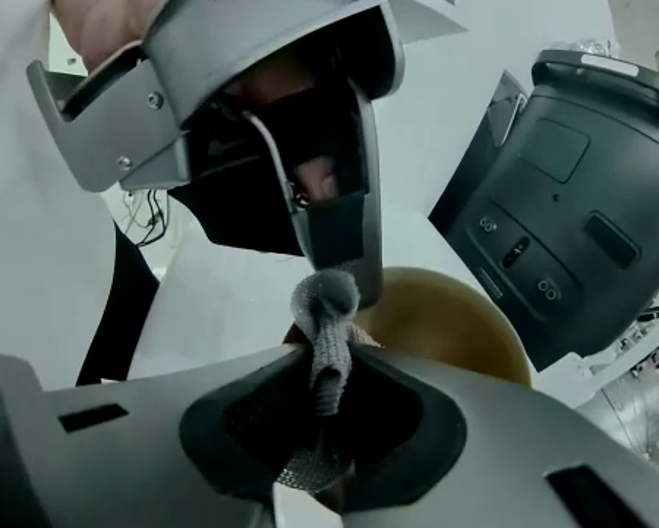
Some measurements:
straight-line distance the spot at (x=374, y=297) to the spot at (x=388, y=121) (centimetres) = 38.6
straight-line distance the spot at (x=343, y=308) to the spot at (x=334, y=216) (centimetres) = 3.9
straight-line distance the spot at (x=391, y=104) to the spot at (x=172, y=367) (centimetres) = 49.5
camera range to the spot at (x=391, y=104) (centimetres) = 33.9
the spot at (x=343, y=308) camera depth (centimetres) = 9.0
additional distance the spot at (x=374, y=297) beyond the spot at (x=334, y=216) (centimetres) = 3.0
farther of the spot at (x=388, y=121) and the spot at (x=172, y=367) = spot at (x=388, y=121)
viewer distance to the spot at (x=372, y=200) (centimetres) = 8.9
